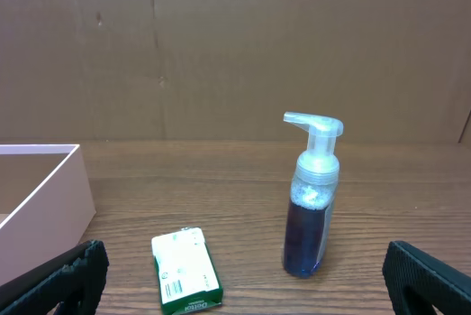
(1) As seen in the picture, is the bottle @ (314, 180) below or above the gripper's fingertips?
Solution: In the picture, the bottle @ (314, 180) is above the gripper's fingertips.
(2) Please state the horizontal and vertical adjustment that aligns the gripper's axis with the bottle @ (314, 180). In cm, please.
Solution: It's 6.9 cm right and 7.0 cm down in the gripper's frame.
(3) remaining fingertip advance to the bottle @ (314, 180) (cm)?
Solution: I'd say 17.3 cm.
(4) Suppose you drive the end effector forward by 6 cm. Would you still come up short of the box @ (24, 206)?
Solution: Yes
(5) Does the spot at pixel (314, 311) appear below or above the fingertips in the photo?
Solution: The spot at pixel (314, 311) appears below the fingertips in the photo.
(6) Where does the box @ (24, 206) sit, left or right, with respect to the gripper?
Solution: The answer is left.
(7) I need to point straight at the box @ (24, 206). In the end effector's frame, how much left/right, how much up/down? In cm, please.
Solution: Aligning the claw with the box @ (24, 206) in the gripper's frame takes 18.9 cm left and 7.6 cm down.
